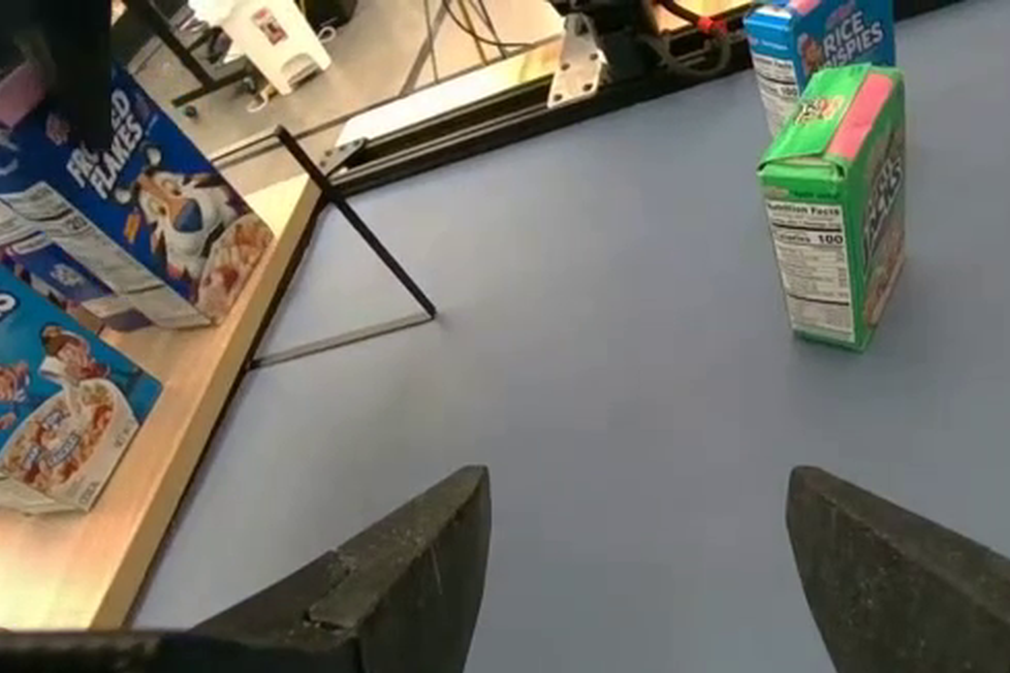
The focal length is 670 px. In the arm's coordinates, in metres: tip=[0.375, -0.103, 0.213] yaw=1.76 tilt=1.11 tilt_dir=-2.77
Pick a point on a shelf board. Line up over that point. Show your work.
Shelf board: pixel (17, 570)
Where the gripper would land: below the picture
Offset right in the picture ≈ -0.308 m
Offset up in the picture ≈ 0.073 m
Picture right, in the arm's axes = (cos(yaw), sin(yaw)) = (cos(1.76), sin(1.76)) = (-0.188, 0.982)
Picture up, in the arm's axes = (-sin(yaw), cos(yaw)) = (-0.982, -0.188)
Move = offset right × picture right + offset up × picture up = -0.308 × (-0.188, 0.982) + 0.073 × (-0.982, -0.188) = (-0.014, -0.316) m
Target = tip + move = (0.375, -0.103) + (-0.014, -0.316) = (0.361, -0.419) m
Distance to move = √((-0.014)² + (-0.316)²) = 0.316 m
Lined up before moving (within 0.02 m)? 0.316 ≥ 0.02, so no
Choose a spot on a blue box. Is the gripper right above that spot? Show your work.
Blue box: pixel (810, 34)
Where the gripper would land: below the picture
Offset right in the picture ≈ 0.090 m
Offset up in the picture ≈ 0.323 m
Picture right, in the arm's axes = (cos(yaw), sin(yaw)) = (cos(1.76), sin(1.76)) = (-0.188, 0.982)
Picture up, in the arm's axes = (-sin(yaw), cos(yaw)) = (-0.982, -0.188)
Move = offset right × picture right + offset up × picture up = 0.090 × (-0.188, 0.982) + 0.323 × (-0.982, -0.188) = (-0.334, 0.028) m
Target = tip + move = (0.375, -0.103) + (-0.334, 0.028) = (0.041, -0.075) m
Distance to move = √((-0.334)² + 0.028²) = 0.335 m
Lined up (within 0.02 m)? 0.335 ≥ 0.02, so no
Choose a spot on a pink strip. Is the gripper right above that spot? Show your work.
Pink strip: pixel (874, 89)
Where the gripper would land: below the picture
Offset right in the picture ≈ 0.097 m
Offset up in the picture ≈ 0.230 m
Picture right, in the arm's axes = (cos(yaw), sin(yaw)) = (cos(1.76), sin(1.76)) = (-0.188, 0.982)
Picture up, in the arm's axes = (-sin(yaw), cos(yaw)) = (-0.982, -0.188)
Move = offset right × picture right + offset up × picture up = 0.097 × (-0.188, 0.982) + 0.230 × (-0.982, -0.188) = (-0.244, 0.052) m
Target = tip + move = (0.375, -0.103) + (-0.244, 0.052) = (0.131, -0.051) m
Distance to move = √((-0.244)² + 0.052²) = 0.249 m
Lined up (within 0.02 m)? 0.249 ≥ 0.02, so no
